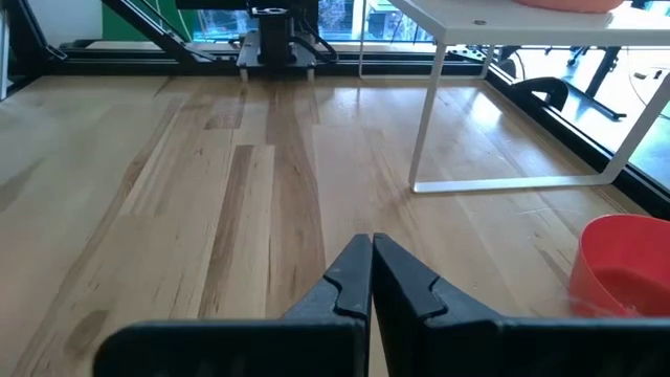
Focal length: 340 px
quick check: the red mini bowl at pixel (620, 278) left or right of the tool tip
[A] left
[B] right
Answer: [B]
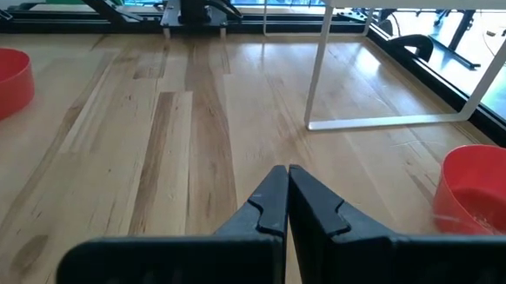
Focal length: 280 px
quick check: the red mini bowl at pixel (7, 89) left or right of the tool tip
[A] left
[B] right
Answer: [A]
